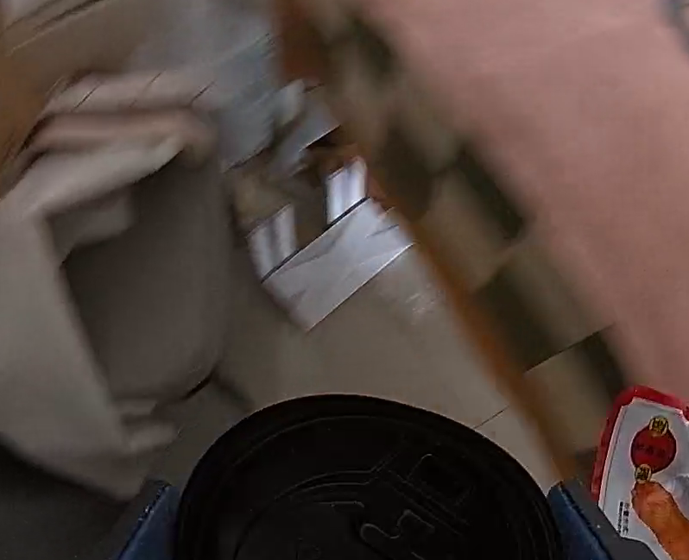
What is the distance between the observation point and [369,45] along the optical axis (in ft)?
1.161

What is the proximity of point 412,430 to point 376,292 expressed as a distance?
2.942 feet

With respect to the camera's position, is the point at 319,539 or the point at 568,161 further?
the point at 568,161

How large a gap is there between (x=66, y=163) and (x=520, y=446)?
852 mm

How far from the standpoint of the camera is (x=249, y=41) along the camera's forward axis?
25.68 inches

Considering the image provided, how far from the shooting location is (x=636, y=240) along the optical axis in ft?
0.860

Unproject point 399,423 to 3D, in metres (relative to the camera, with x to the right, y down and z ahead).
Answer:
(0.012, 0.030, 0.109)

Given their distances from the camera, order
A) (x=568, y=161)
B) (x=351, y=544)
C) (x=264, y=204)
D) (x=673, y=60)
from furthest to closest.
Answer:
(x=264, y=204), (x=673, y=60), (x=568, y=161), (x=351, y=544)

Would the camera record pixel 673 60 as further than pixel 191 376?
No

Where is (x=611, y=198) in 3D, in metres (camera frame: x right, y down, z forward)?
(0.150, -0.049, 0.271)

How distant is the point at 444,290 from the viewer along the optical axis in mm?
458

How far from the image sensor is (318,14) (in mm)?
409

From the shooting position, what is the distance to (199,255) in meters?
0.560

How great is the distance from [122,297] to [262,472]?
0.485 meters

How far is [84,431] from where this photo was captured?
0.510m

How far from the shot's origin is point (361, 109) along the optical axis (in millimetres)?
434

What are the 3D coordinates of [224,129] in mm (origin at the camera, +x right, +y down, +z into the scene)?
(-153, -193, 647)

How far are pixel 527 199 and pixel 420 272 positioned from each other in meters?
0.753

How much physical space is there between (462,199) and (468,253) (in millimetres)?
53

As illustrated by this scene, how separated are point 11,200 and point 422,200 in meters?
0.367

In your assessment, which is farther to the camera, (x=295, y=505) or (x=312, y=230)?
(x=312, y=230)

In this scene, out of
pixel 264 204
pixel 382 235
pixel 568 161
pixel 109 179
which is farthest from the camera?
pixel 382 235

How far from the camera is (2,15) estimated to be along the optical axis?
374 millimetres
